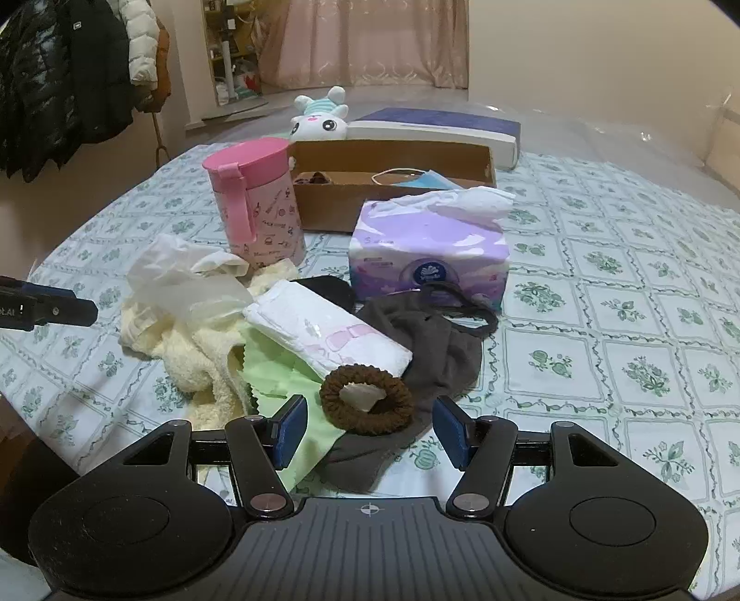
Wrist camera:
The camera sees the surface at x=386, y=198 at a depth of 0.366 meters.
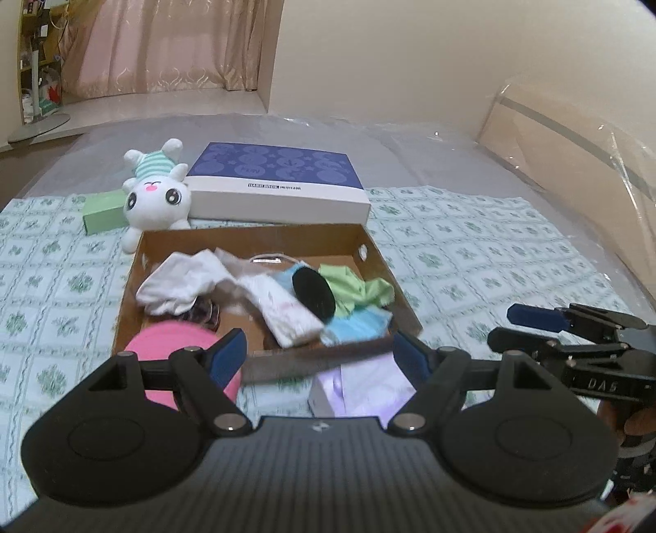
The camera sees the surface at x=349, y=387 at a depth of 0.260 meters.
